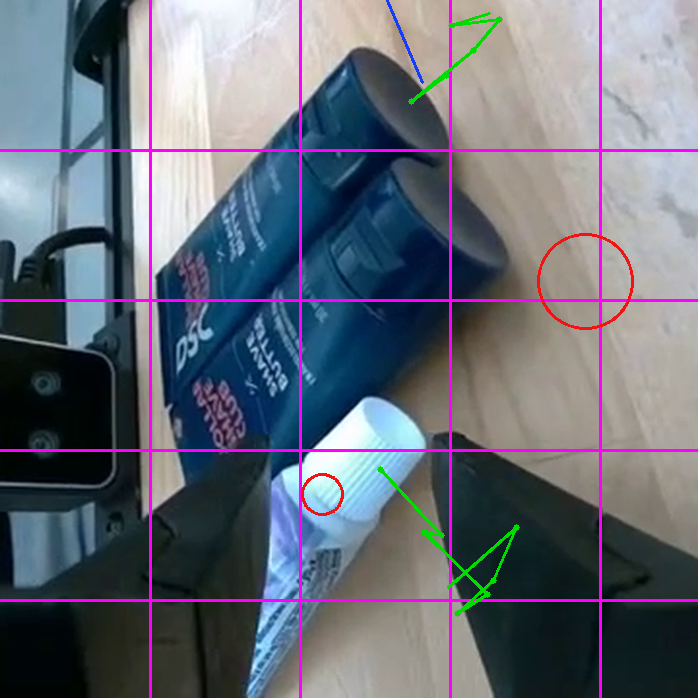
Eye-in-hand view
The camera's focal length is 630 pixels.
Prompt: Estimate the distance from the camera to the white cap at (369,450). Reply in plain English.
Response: That's 11 cm.

